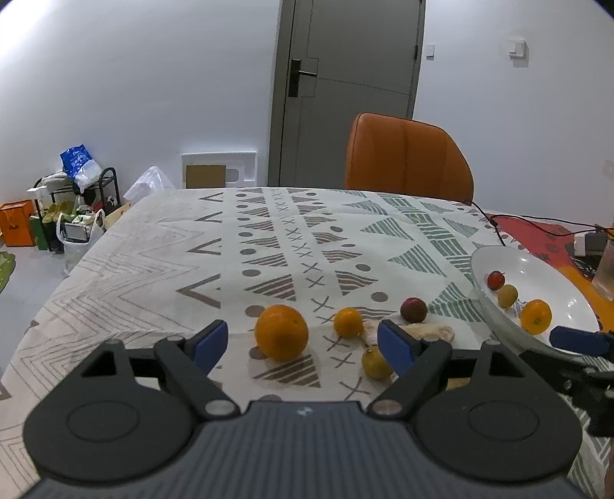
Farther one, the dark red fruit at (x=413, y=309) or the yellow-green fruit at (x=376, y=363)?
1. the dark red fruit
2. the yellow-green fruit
1
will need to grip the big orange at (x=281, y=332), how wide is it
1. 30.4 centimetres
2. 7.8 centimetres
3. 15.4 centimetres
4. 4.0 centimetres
4
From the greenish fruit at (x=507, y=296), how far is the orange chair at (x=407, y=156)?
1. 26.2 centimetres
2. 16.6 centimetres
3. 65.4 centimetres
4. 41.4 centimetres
3
